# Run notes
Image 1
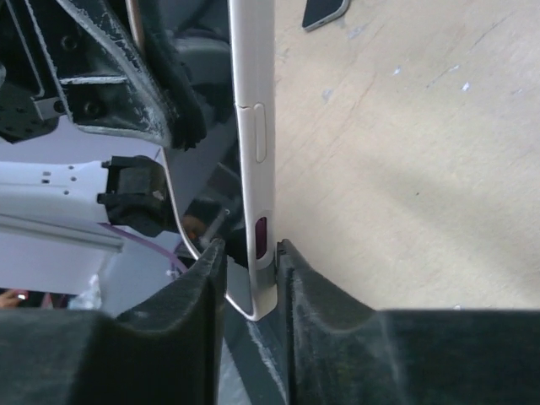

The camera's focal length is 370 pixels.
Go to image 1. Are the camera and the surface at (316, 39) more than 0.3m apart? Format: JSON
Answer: {"estimate": true}
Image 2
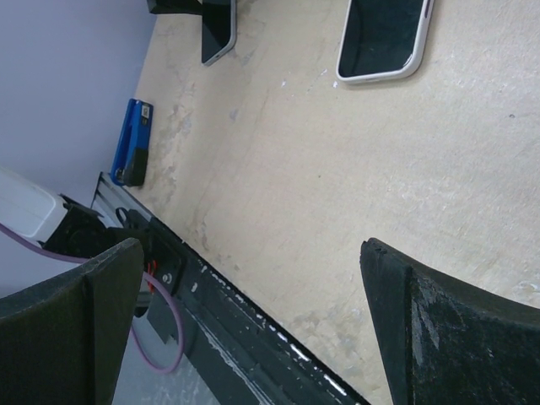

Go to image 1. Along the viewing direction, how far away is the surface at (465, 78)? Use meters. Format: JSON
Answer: {"estimate_m": 0.28}
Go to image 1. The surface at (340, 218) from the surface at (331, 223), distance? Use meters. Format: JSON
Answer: {"estimate_m": 0.01}
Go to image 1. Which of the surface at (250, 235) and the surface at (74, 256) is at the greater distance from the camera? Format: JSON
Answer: {"estimate": "surface at (74, 256)"}
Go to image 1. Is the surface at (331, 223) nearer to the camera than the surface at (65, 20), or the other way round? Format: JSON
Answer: {"estimate": "surface at (65, 20)"}
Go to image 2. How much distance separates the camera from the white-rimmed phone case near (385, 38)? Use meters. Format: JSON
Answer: {"estimate_m": 0.30}
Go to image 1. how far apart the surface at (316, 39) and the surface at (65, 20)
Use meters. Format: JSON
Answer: {"estimate_m": 0.34}
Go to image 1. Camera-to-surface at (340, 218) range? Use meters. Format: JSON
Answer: {"estimate_m": 0.35}
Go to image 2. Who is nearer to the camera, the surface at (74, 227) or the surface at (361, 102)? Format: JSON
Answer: {"estimate": "surface at (361, 102)"}
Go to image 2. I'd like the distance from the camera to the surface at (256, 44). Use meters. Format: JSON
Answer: {"estimate_m": 0.44}
